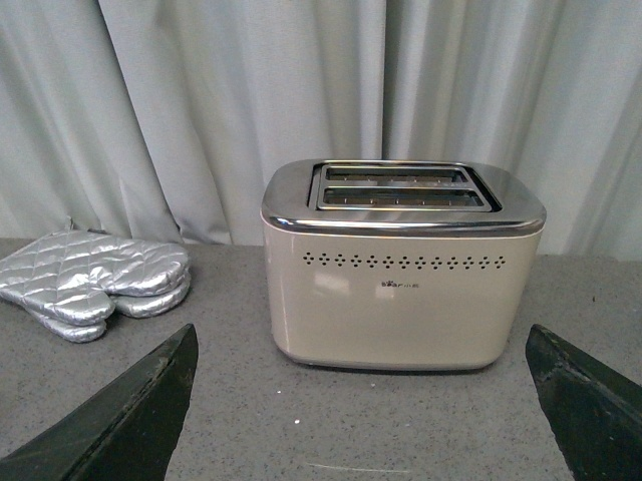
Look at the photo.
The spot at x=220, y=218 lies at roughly 24.6 in from the camera.
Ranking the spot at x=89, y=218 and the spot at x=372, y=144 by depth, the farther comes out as the spot at x=89, y=218.
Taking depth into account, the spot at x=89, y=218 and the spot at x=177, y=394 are 25.8 in apart.
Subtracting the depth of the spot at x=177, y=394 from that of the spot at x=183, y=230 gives 21.1 in.
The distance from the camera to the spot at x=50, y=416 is 14.8 in.
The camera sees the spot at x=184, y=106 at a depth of 20.6 in.
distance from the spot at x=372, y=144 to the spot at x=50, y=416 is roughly 18.4 in
